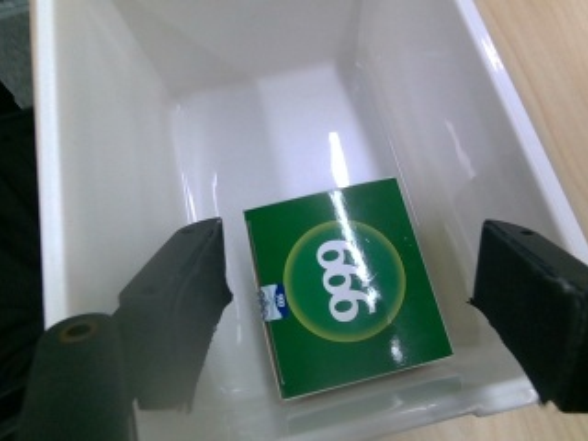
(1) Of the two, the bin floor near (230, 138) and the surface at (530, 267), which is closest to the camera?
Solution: The surface at (530, 267).
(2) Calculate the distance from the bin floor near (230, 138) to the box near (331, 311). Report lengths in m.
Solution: About 0.167 meters.
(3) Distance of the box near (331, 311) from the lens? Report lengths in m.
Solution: About 0.167 meters.
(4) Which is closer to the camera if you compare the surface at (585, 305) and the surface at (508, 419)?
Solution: The surface at (585, 305).
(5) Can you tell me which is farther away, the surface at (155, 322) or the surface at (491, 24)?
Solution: The surface at (491, 24).
